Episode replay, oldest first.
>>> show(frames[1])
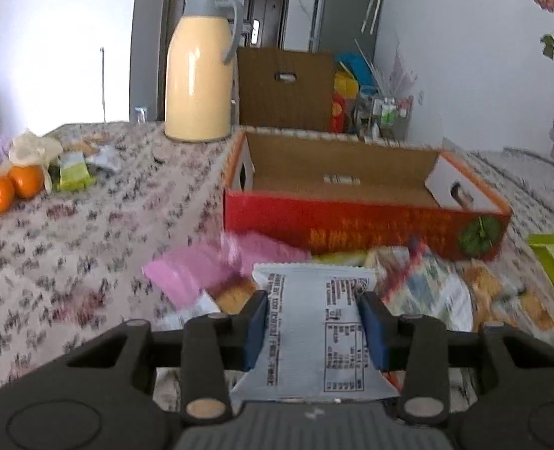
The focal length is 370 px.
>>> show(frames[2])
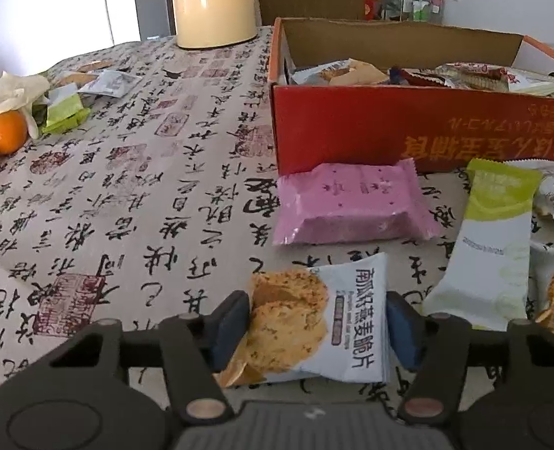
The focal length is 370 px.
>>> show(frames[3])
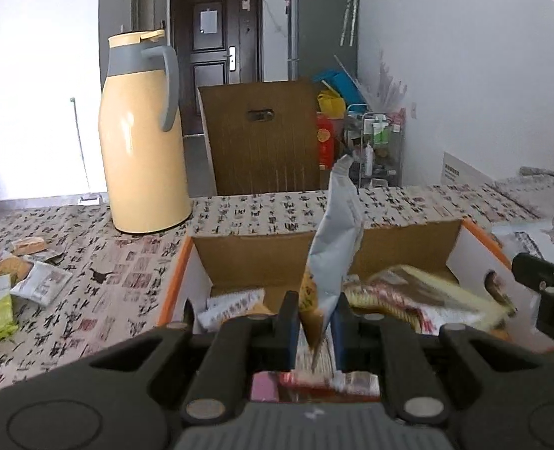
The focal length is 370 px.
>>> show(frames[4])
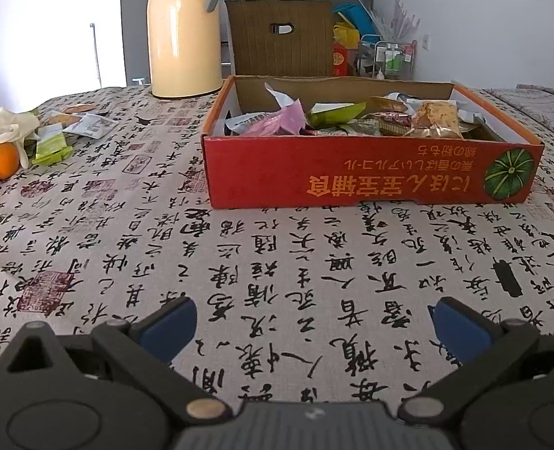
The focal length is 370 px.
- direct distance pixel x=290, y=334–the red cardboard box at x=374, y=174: 16.1 cm
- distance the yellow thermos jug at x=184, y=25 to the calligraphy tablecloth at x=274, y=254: 49.5 cm
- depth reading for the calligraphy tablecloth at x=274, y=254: 28.0 cm
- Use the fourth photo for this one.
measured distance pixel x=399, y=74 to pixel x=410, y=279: 213.2 cm
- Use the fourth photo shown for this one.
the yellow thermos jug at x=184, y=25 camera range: 56.9 cm
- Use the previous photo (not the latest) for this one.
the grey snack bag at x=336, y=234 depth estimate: 10.8 cm
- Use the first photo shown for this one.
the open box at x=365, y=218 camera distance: 36.8 cm
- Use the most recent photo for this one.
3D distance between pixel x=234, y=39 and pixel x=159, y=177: 95.1 cm
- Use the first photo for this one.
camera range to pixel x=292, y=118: 136.4 cm
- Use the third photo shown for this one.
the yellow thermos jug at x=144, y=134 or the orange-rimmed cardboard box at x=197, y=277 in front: The orange-rimmed cardboard box
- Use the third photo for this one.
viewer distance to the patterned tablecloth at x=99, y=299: 41.2 cm
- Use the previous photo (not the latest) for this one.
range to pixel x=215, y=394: 6.5 cm
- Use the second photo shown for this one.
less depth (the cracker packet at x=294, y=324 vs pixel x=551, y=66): The cracker packet at x=294, y=324
